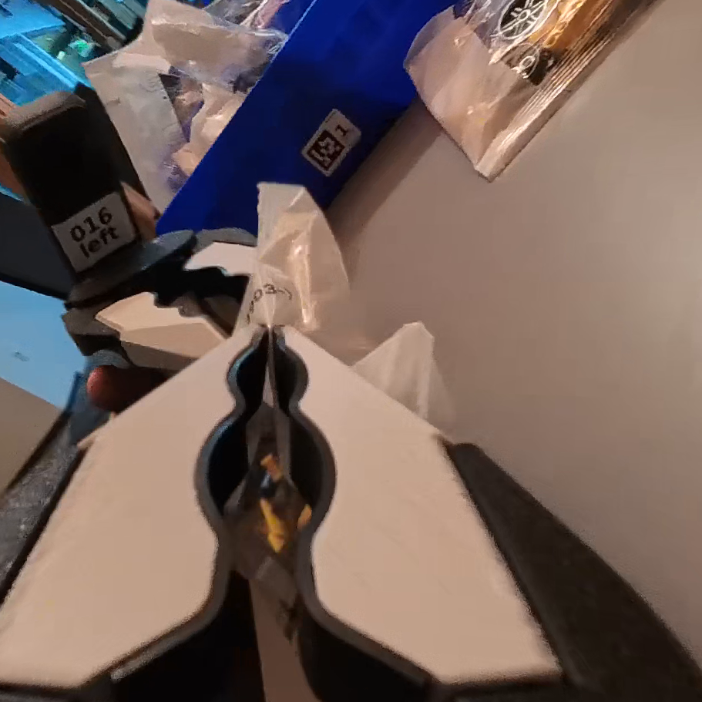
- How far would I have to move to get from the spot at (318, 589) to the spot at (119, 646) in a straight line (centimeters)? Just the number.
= 2.3
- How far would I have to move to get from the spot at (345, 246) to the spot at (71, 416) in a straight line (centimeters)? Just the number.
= 425.7
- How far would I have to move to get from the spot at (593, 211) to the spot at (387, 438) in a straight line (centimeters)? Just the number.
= 21.6
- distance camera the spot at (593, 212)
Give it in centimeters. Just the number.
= 27.9
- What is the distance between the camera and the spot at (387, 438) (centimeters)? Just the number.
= 9.9
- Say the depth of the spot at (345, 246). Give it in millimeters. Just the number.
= 446
